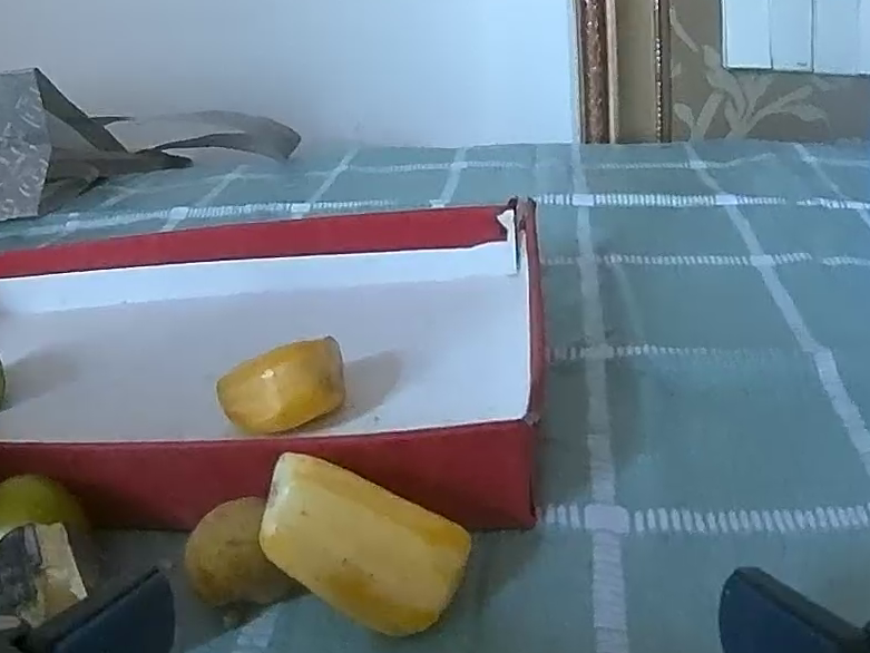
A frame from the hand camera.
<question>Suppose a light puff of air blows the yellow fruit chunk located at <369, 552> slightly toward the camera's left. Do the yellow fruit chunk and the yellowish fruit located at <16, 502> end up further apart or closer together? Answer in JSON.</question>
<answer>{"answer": "closer together"}</answer>
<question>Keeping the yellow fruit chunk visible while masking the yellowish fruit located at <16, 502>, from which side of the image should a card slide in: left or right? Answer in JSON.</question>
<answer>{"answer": "left"}</answer>
